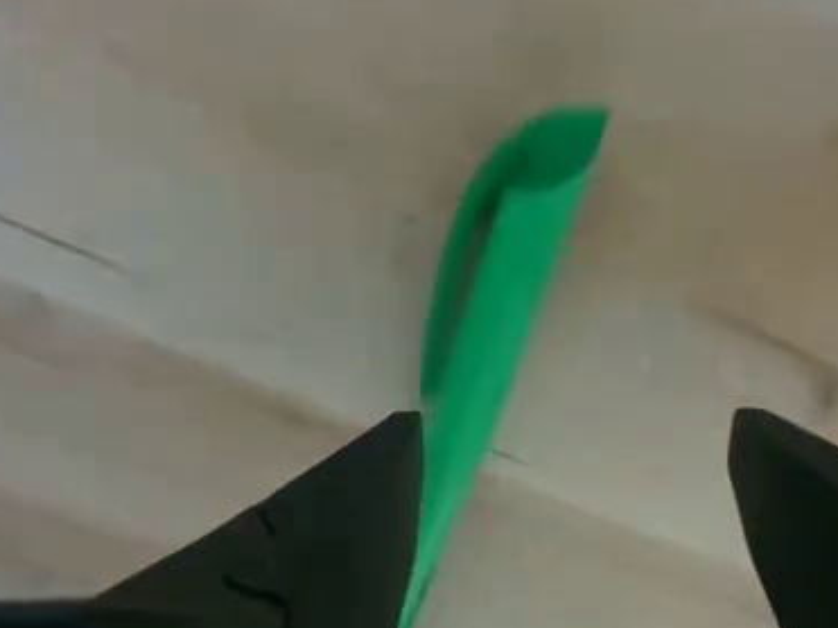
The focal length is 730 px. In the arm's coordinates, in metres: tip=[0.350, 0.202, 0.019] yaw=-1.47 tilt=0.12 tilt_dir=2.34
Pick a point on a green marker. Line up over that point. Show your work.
Green marker: pixel (486, 306)
Spot straight below the gripper: (602, 343)
Error right in the image ≈ -0.021 m
Error up in the image ≈ 0.011 m
Image right, in the arm's axes = (cos(yaw), sin(yaw)) = (cos(-1.47), sin(-1.47)) = (0.101, -0.995)
Image up, in the arm's axes = (-sin(yaw), cos(yaw)) = (0.995, 0.101)
Move = error right · image right + error up · image up = -0.021 · (0.101, -0.995) + 0.011 · (0.995, 0.101) = (0.009, 0.022) m
Target = tip + move = (0.350, 0.202) + (0.009, 0.022) = (0.359, 0.224) m
Distance to move = √(0.009² + 0.022²) = 0.024 m
Lined up before the move (within 0.02 m)? 0.024 ≥ 0.02, so no
